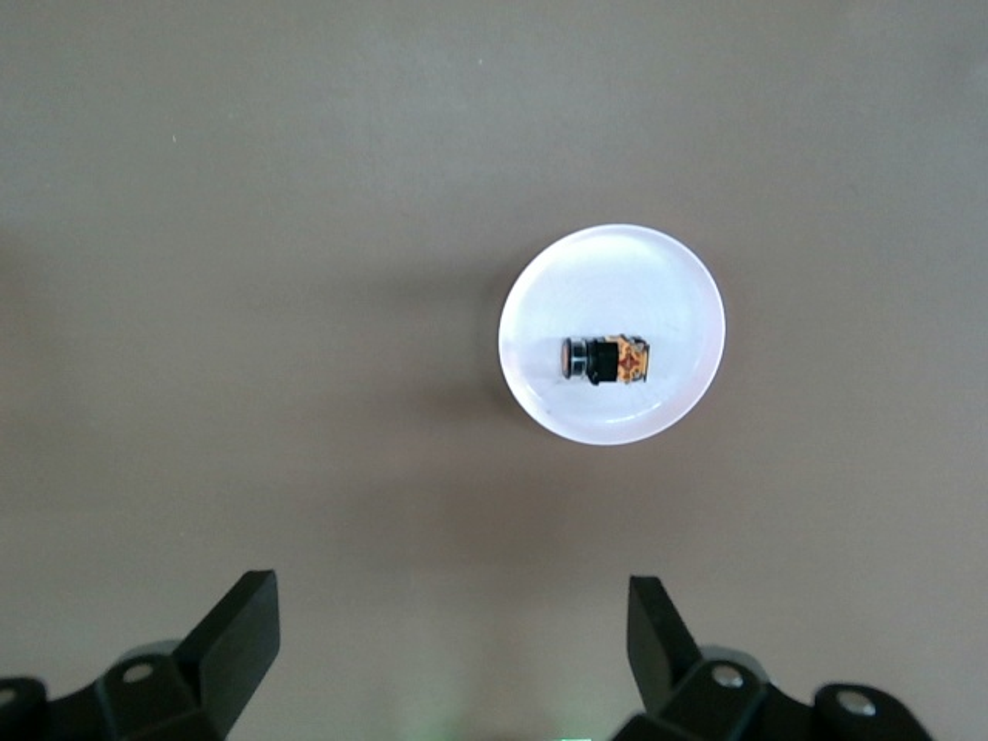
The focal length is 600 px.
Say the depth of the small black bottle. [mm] Approx. 481 millimeters.
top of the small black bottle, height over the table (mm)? Approx. 35 millimeters.
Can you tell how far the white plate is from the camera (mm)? Approx. 488 millimeters.
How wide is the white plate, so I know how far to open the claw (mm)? Approx. 187 millimeters.
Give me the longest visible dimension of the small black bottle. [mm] Approx. 69 millimeters.
